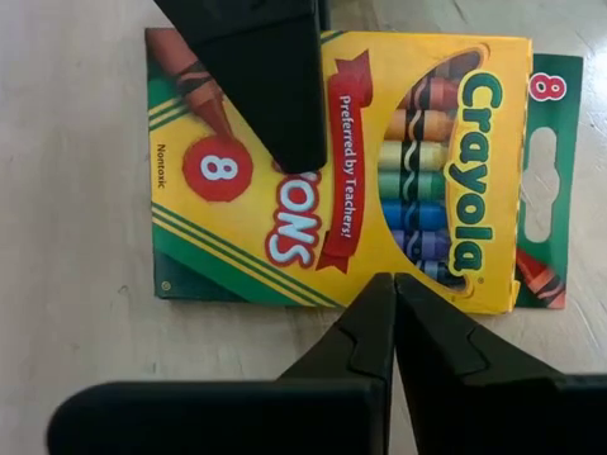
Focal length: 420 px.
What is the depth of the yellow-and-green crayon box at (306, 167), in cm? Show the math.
Actual size ≈ 9.9 cm
Edges: (151, 162), (520, 175)
Size in the image = sqrt((520 - 151)^2 + (175 - 162)^2) = 369 px
Depth = focal length * actual size / size in the image = 420 * 9.9 / 369 = 11.3 cm
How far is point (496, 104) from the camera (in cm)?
10.8
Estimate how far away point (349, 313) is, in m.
0.083
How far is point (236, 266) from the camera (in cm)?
11.3
